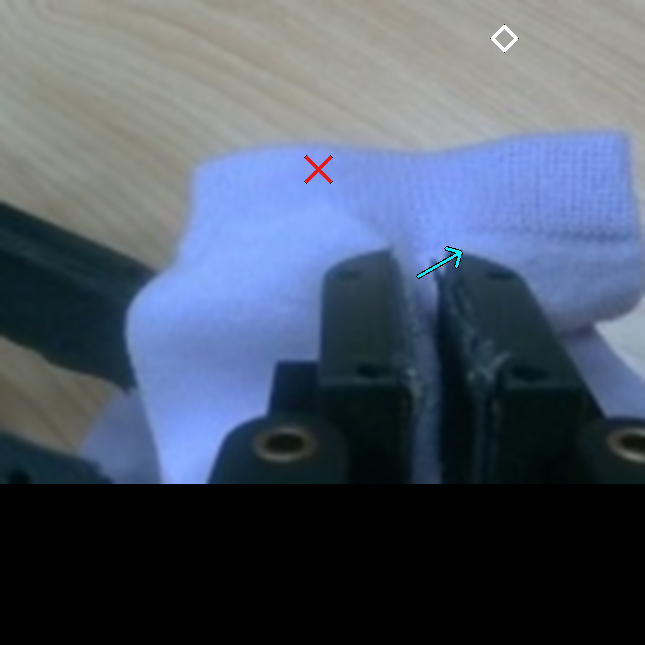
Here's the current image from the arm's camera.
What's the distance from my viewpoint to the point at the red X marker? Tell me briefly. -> Looks like 0.104 meters.
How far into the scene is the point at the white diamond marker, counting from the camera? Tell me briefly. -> 0.239 meters from the camera.
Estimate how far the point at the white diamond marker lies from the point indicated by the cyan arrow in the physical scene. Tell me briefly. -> My estimate is 0.155 meters.
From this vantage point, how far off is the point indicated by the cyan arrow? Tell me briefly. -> About 0.101 meters.
